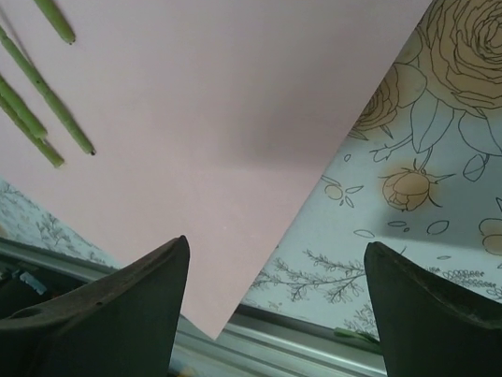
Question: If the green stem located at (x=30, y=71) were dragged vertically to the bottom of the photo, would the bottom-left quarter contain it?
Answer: yes

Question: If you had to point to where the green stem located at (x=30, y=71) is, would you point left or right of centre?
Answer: left

